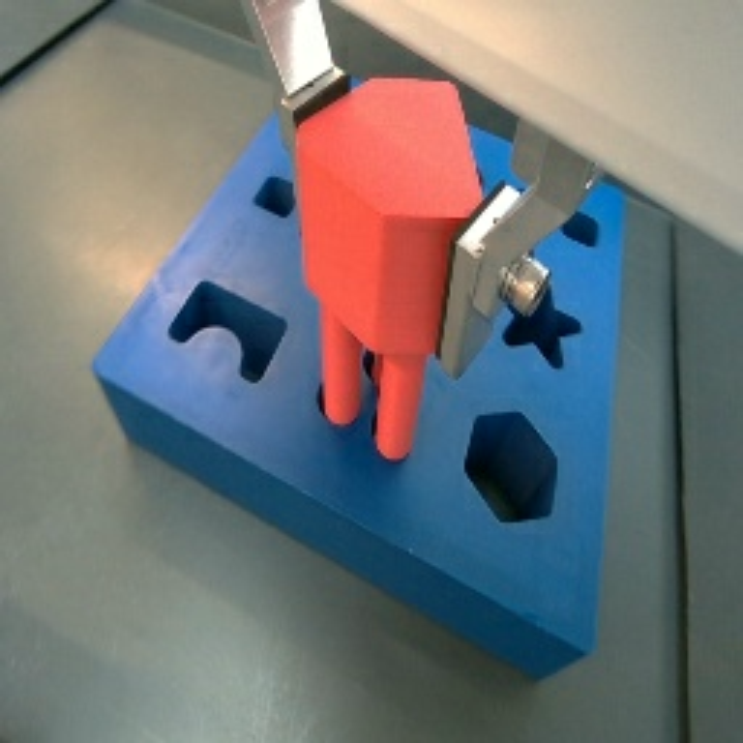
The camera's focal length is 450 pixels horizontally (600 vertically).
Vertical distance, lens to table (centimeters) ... 22.3
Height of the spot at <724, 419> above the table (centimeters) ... 2.5
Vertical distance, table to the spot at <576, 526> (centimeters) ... 4.9
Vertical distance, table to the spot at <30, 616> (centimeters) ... 0.0
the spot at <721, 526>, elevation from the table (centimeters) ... 1.8
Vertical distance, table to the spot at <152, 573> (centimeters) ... 0.0
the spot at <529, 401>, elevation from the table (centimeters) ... 4.9
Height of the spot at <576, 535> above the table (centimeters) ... 4.9
